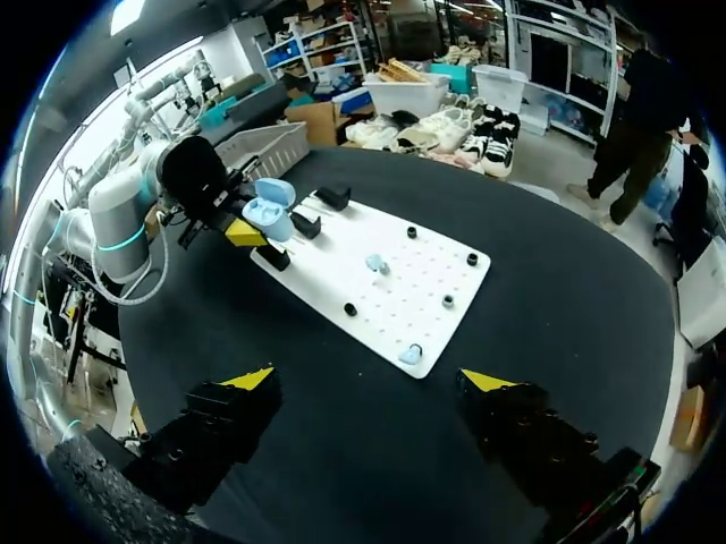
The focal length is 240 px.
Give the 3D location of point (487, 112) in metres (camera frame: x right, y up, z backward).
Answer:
(0.550, 0.796, -0.793)

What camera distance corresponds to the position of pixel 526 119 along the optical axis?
32.65 inches

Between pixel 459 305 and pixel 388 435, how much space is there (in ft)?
0.482

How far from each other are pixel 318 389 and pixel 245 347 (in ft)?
0.376

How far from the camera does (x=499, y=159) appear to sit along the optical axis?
64.1 centimetres

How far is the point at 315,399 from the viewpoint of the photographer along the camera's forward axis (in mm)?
220

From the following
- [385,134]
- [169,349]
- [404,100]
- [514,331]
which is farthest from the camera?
[404,100]

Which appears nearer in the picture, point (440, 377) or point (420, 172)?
point (440, 377)

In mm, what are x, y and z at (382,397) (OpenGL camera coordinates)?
(14, -107, -210)

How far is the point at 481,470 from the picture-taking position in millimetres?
151

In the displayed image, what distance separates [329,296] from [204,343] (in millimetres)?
206

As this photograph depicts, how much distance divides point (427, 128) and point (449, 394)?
92.6cm

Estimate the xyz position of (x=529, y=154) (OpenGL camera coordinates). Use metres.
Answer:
(1.440, 1.164, -1.548)

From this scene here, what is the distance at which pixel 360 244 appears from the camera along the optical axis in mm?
298

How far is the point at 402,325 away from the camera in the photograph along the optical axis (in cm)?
23.4

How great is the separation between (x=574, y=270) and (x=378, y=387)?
282mm

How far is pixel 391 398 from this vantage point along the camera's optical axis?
0.681 feet

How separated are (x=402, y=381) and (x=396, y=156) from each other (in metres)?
0.390

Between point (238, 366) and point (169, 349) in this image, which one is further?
point (169, 349)

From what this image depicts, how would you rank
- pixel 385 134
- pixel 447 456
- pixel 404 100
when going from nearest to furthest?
1. pixel 447 456
2. pixel 385 134
3. pixel 404 100

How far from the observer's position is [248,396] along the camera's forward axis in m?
0.071

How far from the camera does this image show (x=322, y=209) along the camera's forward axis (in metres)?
0.350

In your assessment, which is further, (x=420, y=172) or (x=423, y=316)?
(x=420, y=172)
